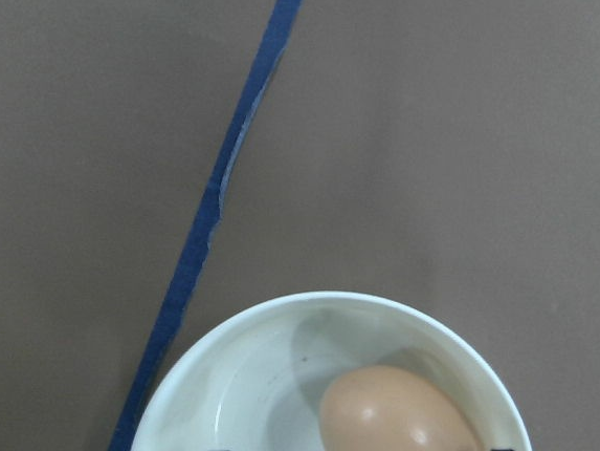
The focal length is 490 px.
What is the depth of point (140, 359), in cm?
19.1
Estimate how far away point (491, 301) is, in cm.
19.3
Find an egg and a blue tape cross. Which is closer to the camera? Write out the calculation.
Egg: pixel (419, 411), depth ≈ 17.1 cm
Blue tape cross: pixel (276, 34), depth ≈ 19.9 cm
Depths: 17.1 < 19.9
Closer to the camera: egg
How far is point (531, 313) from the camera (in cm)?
19.3
